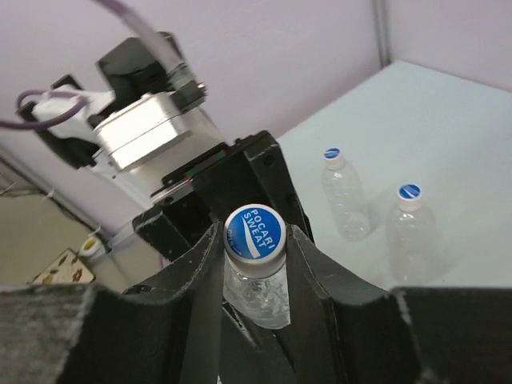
What horizontal direction, left or right, takes the bottle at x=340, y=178 to the cap at x=254, y=230 in this picture? left
In camera depth, does carrying the cap at x=254, y=230 to the bottle take it farther from the lens or closer to the lens? farther
Is the bottle narrower than 3 cm or not? Answer yes or no. no
